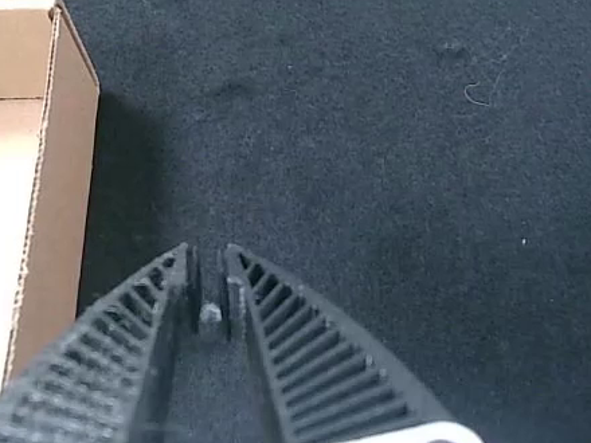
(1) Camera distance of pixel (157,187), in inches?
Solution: 8.7
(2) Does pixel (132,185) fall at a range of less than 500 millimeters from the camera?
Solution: yes
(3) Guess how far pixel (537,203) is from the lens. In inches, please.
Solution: 8.7
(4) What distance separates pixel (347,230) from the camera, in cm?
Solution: 21.6
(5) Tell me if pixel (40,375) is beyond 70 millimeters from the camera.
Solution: yes
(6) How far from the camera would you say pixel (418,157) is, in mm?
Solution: 226
